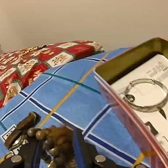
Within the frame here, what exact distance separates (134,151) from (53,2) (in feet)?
5.118

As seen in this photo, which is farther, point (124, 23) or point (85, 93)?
point (124, 23)

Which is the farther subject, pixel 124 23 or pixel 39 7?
pixel 39 7

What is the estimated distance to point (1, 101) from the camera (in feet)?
1.040

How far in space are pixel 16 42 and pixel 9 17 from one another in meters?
0.470

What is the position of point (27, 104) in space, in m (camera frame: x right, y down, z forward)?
(-0.110, 0.039, 0.250)

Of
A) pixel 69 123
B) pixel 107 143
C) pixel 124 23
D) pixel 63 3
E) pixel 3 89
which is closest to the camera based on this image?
pixel 107 143

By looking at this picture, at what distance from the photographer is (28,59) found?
0.500m

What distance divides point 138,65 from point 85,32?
1.283 metres

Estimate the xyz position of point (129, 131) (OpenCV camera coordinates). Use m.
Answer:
(0.056, 0.055, 0.153)

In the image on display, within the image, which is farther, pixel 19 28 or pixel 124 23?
pixel 19 28

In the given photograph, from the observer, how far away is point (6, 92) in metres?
0.342

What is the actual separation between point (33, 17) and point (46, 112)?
5.721 feet

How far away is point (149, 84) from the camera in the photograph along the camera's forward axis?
20.2 centimetres

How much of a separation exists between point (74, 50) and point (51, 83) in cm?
22.0

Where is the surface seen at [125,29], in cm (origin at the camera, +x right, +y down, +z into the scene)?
(39.7, -49.8, 116.8)

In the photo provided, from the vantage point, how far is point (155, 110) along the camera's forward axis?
0.537ft

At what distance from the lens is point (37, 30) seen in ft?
5.617

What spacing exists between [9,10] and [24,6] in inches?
14.57

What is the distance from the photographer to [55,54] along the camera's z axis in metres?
0.455

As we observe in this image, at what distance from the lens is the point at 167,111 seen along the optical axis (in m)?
0.156

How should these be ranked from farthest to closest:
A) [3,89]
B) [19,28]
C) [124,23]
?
[19,28] → [124,23] → [3,89]

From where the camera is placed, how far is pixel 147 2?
890 millimetres
